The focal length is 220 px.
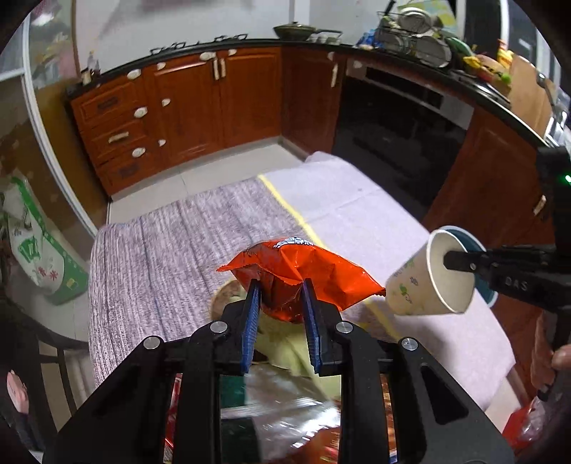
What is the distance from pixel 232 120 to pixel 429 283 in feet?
4.50

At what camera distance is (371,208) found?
0.38 m

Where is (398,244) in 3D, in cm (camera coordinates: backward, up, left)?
(-32.8, -2.1, -19.9)

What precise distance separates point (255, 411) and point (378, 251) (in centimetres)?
27.9

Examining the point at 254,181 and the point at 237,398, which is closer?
the point at 237,398

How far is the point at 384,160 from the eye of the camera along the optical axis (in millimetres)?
843

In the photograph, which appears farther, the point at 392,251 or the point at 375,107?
the point at 375,107

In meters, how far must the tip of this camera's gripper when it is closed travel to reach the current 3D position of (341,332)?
0.07

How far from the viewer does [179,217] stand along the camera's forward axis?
0.36m

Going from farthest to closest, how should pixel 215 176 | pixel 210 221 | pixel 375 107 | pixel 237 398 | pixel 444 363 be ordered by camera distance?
1. pixel 215 176
2. pixel 375 107
3. pixel 210 221
4. pixel 444 363
5. pixel 237 398

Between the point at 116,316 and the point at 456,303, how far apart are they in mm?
405

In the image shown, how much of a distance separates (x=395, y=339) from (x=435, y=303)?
121mm

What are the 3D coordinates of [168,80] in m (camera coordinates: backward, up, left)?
(-0.833, 0.787, 0.578)

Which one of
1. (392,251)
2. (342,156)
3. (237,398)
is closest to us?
(237,398)

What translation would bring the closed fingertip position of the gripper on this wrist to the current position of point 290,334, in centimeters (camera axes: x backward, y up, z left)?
(-3.6, -5.0, -0.9)

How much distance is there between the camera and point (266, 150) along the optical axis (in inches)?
58.51

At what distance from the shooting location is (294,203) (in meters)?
0.39

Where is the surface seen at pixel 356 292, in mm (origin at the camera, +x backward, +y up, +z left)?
(-116, -35, -44)

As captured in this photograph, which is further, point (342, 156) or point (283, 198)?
point (342, 156)

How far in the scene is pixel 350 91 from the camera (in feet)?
2.66

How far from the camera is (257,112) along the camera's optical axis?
1271 millimetres

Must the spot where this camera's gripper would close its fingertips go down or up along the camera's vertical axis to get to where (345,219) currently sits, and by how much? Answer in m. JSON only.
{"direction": "up", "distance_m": 0.055}

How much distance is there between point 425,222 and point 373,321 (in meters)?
0.74

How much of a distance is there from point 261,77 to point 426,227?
1.21 metres

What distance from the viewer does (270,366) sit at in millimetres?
175

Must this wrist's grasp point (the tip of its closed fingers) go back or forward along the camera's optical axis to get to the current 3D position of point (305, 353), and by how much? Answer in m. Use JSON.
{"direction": "forward", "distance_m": 0.022}

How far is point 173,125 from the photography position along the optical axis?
3.397 ft
